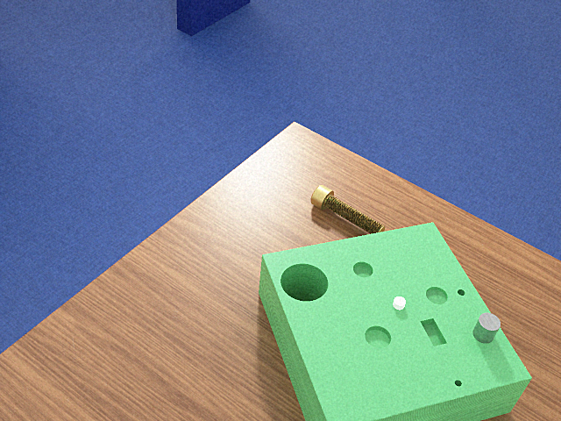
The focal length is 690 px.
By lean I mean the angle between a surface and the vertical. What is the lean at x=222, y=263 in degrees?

90

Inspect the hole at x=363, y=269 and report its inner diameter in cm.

2

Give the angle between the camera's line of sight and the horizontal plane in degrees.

45

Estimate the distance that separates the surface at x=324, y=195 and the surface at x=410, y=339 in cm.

22

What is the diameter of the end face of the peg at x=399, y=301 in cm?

1

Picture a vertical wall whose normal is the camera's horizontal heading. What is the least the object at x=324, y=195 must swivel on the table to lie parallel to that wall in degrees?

38

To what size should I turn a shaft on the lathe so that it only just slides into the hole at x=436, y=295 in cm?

2

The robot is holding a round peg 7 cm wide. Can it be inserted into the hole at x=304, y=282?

Nope.

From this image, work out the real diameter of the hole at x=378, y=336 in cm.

2

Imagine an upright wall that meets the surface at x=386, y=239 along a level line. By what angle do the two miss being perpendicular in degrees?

0

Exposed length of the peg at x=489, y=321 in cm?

2

